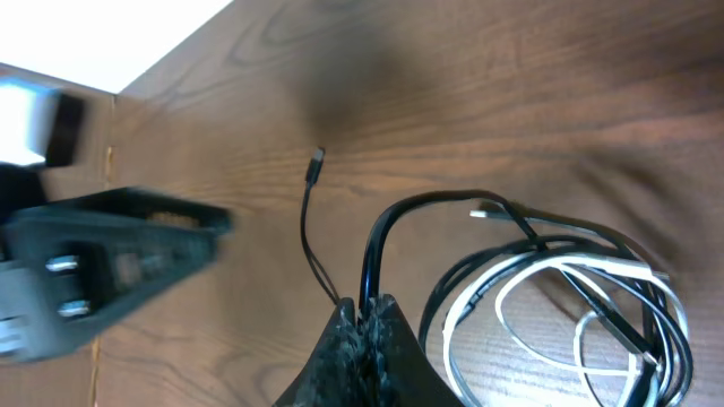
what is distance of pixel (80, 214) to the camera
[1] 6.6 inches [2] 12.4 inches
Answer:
[1] 6.6 inches
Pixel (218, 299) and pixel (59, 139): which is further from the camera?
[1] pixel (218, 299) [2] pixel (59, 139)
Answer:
[1] pixel (218, 299)
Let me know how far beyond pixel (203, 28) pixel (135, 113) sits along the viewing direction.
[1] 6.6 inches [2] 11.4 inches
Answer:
[1] 6.6 inches
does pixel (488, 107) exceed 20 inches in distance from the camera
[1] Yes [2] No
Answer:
[2] No
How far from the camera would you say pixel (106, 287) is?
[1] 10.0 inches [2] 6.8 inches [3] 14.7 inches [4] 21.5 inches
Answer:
[2] 6.8 inches
